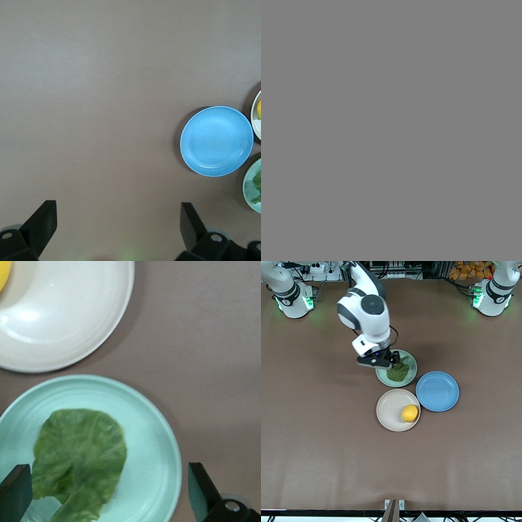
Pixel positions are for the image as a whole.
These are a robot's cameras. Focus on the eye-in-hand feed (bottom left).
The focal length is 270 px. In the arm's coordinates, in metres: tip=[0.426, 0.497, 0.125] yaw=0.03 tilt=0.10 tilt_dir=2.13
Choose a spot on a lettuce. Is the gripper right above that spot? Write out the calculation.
Lettuce: at (81, 458)
Going straight down, the gripper lands at: (121, 424)
Error right in the image ≈ -0.041 m
Error up in the image ≈ -0.031 m
Image right, in the arm's axes = (cos(yaw), sin(yaw)) = (cos(0.03), sin(0.03)) = (1.000, 0.030)
Image up, in the arm's axes = (-sin(yaw), cos(yaw)) = (-0.030, 1.000)
Move = error right * image right + error up * image up = -0.041 * (1.000, 0.030) + (-0.031) * (-0.030, 1.000) = (-0.040, -0.032) m
New position = tip + move = (0.426, 0.497) + (-0.040, -0.032) = (0.386, 0.465) m
Length of the move = sqrt((-0.040)^2 + (-0.032)^2) = 0.051 m
Lined up (within 0.02 m)? 0.051 >= 0.02, so no
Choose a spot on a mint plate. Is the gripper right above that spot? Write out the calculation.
Mint plate: at (157, 437)
Going straight down, the gripper lands at: (121, 424)
Error right in the image ≈ 0.036 m
Error up in the image ≈ -0.012 m
Image right, in the arm's axes = (cos(yaw), sin(yaw)) = (cos(0.03), sin(0.03)) = (1.000, 0.030)
Image up, in the arm's axes = (-sin(yaw), cos(yaw)) = (-0.030, 1.000)
Move = error right * image right + error up * image up = 0.036 * (1.000, 0.030) + (-0.012) * (-0.030, 1.000) = (0.036, -0.011) m
New position = tip + move = (0.426, 0.497) + (0.036, -0.011) = (0.462, 0.486) m
Length of the move = sqrt(0.036^2 + (-0.011)^2) = 0.038 m
Lined up (within 0.02 m)? 0.038 >= 0.02, so no
